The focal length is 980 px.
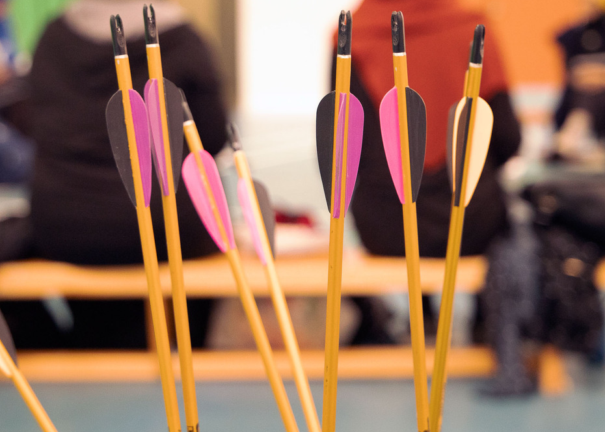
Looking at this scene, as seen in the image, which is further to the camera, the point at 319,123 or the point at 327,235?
the point at 327,235

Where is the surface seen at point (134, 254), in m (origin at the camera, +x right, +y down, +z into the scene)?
(-0.37, 0.08, 2.22)

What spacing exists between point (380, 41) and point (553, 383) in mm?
829

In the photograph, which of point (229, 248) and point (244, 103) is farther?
point (244, 103)

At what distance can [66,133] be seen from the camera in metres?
2.23

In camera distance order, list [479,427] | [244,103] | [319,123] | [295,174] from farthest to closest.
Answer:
[244,103], [295,174], [479,427], [319,123]

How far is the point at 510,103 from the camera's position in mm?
2081

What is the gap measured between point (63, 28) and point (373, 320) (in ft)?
3.30

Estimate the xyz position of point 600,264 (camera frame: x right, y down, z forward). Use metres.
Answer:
(0.66, 0.11, 2.14)

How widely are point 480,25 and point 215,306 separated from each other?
5.98 ft

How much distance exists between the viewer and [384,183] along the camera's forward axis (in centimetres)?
217

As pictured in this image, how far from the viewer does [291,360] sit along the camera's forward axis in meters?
0.81

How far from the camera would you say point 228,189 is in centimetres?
473

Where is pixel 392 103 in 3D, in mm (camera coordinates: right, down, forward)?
(64, -79, 684)

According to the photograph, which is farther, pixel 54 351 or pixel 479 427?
pixel 54 351

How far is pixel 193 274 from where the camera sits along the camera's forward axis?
2154mm

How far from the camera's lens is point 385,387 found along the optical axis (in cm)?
216

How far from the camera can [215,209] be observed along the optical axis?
82 centimetres

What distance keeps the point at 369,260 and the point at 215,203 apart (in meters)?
1.43

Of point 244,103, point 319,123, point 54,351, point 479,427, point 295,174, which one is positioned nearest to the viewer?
point 319,123

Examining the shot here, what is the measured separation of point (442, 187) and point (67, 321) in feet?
3.79

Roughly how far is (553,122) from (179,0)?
24.9 feet

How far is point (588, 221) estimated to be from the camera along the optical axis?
2152mm
